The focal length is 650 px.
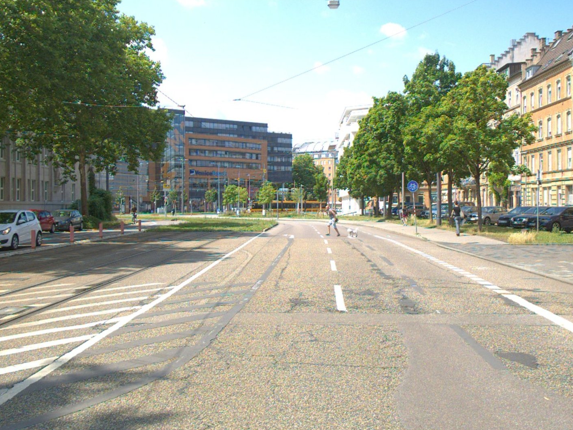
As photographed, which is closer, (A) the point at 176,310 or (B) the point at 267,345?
(B) the point at 267,345

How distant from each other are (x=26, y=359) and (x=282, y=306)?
182 inches

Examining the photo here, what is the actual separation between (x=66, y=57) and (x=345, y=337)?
97.6 feet

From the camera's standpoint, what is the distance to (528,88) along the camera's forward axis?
72.6 meters

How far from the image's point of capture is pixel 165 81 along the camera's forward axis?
182 ft

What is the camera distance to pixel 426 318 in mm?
9424

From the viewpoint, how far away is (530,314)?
32.7 ft

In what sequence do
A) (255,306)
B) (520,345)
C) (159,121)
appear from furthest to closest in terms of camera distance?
(159,121) > (255,306) > (520,345)

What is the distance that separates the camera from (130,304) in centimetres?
1076

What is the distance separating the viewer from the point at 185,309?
1026cm

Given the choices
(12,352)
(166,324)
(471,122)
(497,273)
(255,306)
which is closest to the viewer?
(12,352)

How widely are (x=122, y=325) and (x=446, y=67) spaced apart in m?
39.6

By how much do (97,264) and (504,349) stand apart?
13.9 meters

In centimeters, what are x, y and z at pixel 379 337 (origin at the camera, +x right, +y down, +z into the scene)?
(116, 145, 807)

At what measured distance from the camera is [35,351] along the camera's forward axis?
23.7ft

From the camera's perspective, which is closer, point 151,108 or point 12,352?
point 12,352

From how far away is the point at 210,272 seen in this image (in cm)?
1586

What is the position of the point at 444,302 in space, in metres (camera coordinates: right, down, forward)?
(2.72, 1.43, 11.18)

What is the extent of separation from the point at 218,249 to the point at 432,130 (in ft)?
51.9

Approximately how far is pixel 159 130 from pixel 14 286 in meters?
39.2

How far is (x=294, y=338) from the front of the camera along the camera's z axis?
797cm

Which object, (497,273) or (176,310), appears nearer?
(176,310)

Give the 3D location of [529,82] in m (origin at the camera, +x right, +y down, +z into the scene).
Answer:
(26.84, -13.98, 71.34)
